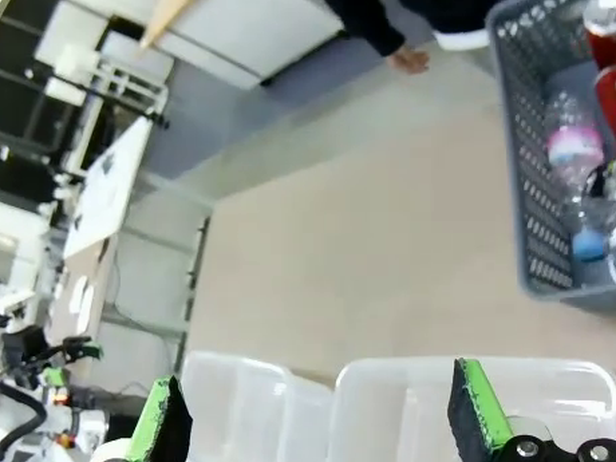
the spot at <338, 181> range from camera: 84 centimetres
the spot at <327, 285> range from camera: 78 centimetres
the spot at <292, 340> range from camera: 80 centimetres
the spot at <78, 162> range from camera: 545 centimetres
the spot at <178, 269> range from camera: 342 centimetres
